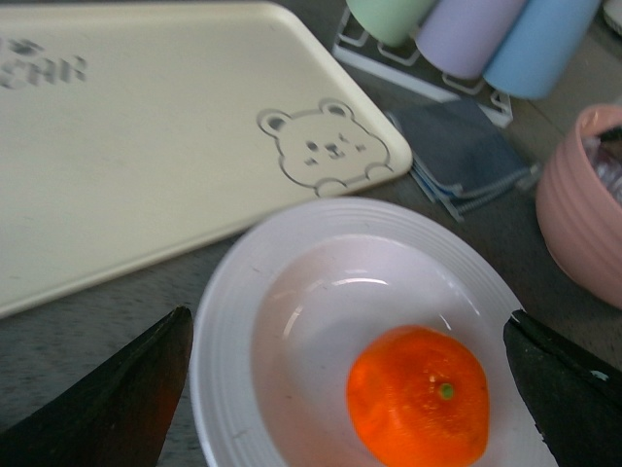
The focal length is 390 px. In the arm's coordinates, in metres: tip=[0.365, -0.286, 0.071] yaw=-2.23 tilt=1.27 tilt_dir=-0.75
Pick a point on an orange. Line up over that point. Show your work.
Orange: at (415, 388)
Spot straight below the gripper: (257, 433)
Gap right in the image ≈ 0.066 m
Gap up in the image ≈ 0.016 m
Image right, in the arm's axes = (cos(yaw), sin(yaw)) = (cos(-2.23), sin(-2.23)) = (-0.612, -0.790)
Image up, in the arm's axes = (-sin(yaw), cos(yaw)) = (0.790, -0.612)
Move = gap right * image right + gap up * image up = 0.066 * (-0.612, -0.790) + 0.016 * (0.790, -0.612) = (-0.028, -0.062) m
New position = tip + move = (0.365, -0.286) + (-0.028, -0.062) = (0.337, -0.348) m
Distance to move = sqrt((-0.028)^2 + (-0.062)^2) = 0.068 m
Lined up before moving (within 0.02 m)? 0.068 >= 0.02, so no
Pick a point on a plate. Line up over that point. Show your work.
Plate: at (331, 272)
Spot straight below the gripper: (257, 433)
Gap right in the image ≈ 0.042 m
Gap up in the image ≈ 0.106 m
Image right, in the arm's axes = (cos(yaw), sin(yaw)) = (cos(-2.23), sin(-2.23)) = (-0.612, -0.790)
Image up, in the arm's axes = (-sin(yaw), cos(yaw)) = (0.790, -0.612)
Move = gap right * image right + gap up * image up = 0.042 * (-0.612, -0.790) + 0.106 * (0.790, -0.612) = (0.058, -0.098) m
New position = tip + move = (0.365, -0.286) + (0.058, -0.098) = (0.423, -0.384) m
Distance to move = sqrt(0.058^2 + (-0.098)^2) = 0.114 m
Lined up before moving (within 0.02 m)? 0.114 >= 0.02, so no
